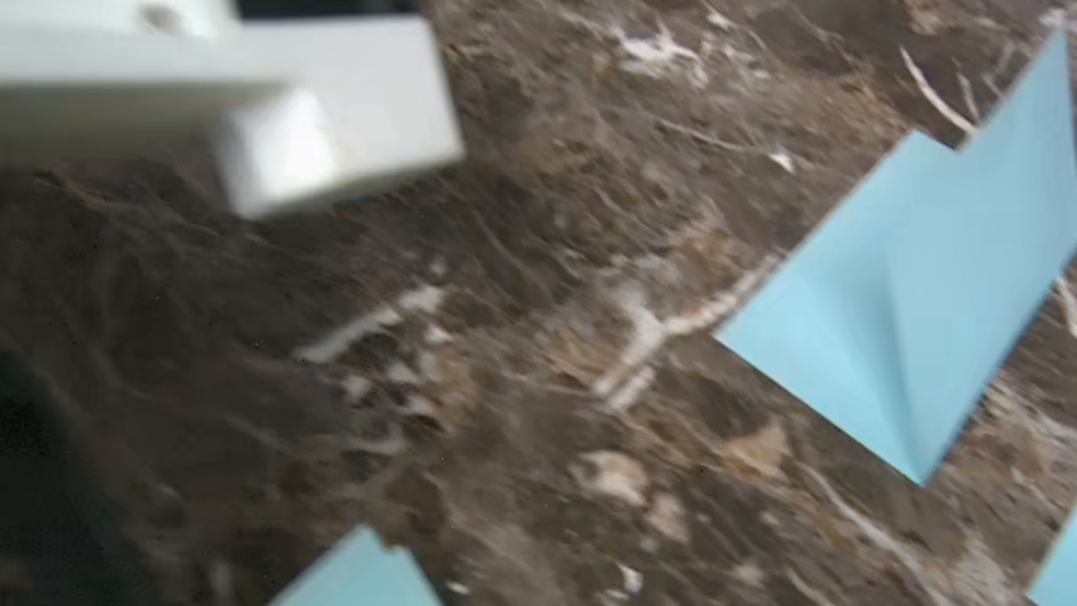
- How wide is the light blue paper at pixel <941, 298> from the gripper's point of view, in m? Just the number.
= 0.061
